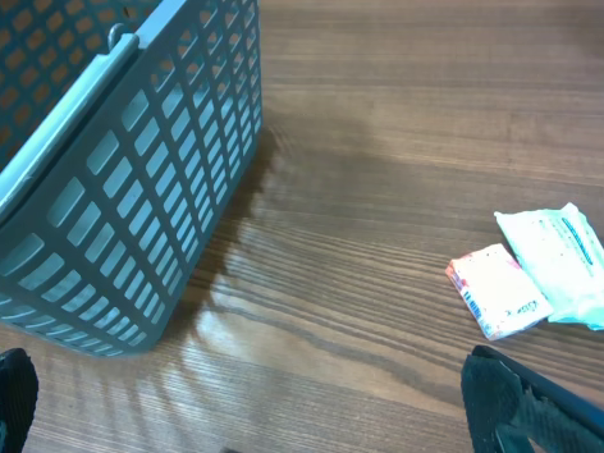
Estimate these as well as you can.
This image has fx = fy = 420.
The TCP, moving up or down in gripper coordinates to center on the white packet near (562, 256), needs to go 4.5 in down.
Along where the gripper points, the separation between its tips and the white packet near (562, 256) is 9.6 in.
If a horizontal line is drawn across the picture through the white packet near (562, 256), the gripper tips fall below it.
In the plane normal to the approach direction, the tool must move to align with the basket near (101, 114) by 3.0 in left and 1.2 in up.
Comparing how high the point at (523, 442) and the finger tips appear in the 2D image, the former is lower.
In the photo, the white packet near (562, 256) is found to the right of the gripper.
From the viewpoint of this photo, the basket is 8.2 in away.
